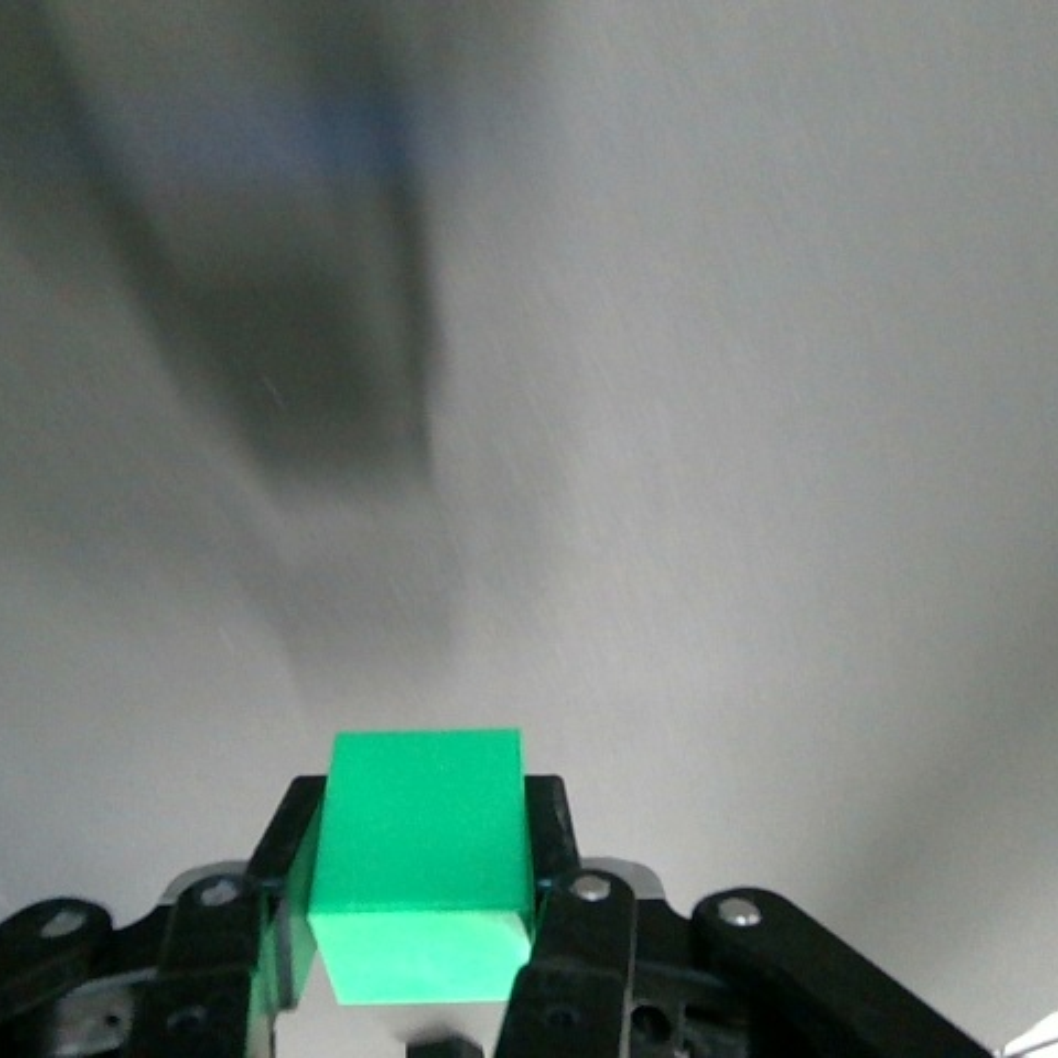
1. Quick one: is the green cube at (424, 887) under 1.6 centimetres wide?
no
